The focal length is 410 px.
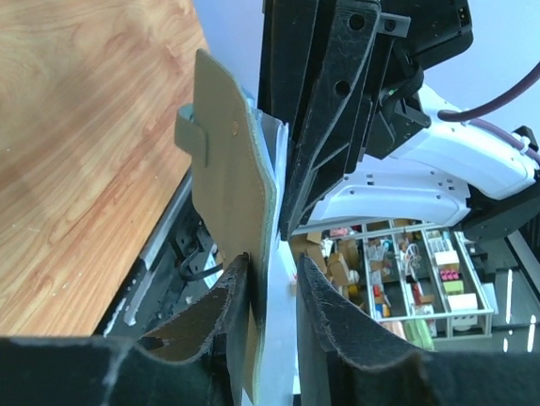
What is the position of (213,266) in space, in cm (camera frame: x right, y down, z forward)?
(-7.1, 8.0, 51.2)

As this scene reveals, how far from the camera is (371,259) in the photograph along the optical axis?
509.7 cm

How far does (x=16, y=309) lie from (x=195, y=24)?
1.669 ft

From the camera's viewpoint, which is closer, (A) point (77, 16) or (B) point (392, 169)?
(A) point (77, 16)

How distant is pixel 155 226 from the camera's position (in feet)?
1.384

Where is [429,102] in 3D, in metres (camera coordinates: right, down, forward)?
(0.147, -0.093, 0.376)

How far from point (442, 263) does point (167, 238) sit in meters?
4.926

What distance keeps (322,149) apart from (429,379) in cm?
20.2

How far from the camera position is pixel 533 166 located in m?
0.433

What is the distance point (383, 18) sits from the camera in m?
0.215

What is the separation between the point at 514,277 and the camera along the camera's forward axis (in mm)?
4607

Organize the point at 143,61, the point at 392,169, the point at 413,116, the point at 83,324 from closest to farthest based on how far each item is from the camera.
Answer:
the point at 83,324
the point at 413,116
the point at 143,61
the point at 392,169

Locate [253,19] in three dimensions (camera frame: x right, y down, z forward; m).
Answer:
(-0.028, -0.301, 0.677)

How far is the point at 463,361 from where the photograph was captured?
0.108 feet

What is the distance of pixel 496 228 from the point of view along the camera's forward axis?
489 millimetres

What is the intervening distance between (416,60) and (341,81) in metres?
0.128

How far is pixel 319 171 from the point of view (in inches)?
9.78

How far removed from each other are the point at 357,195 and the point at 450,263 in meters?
4.836

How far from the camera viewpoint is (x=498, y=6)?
1.979 feet

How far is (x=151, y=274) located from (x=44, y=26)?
225 mm

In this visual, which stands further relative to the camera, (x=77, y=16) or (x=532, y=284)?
(x=532, y=284)

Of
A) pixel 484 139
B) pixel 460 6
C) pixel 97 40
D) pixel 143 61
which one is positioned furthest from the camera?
pixel 143 61

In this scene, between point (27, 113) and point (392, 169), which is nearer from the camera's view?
point (27, 113)
